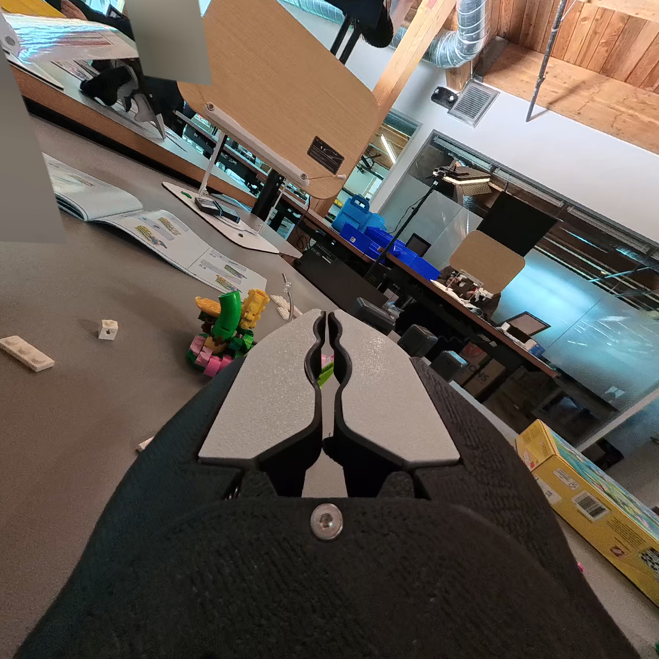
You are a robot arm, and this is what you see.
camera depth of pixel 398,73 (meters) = 2.531
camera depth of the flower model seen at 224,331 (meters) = 0.209
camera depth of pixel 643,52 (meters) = 2.424
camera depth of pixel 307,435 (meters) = 0.070
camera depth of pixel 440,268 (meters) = 3.748
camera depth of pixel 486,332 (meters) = 1.631
